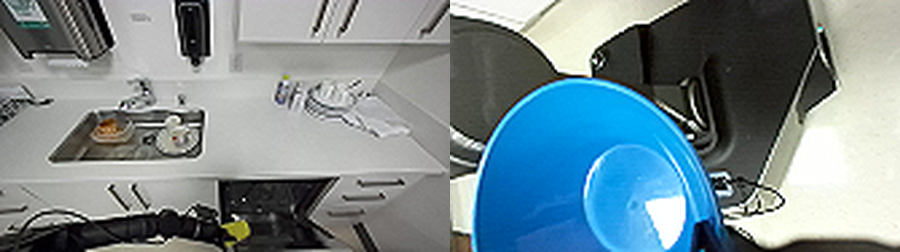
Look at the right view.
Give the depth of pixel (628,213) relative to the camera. roughly 19.4 centimeters
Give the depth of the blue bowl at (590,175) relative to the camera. roughly 20.7 centimeters
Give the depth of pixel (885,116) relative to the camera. roughly 63.6 centimeters
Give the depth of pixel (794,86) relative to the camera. roughly 45.6 centimeters
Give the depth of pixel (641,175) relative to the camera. roughly 19.1 centimeters
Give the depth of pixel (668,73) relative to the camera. roughly 66.9 centimeters
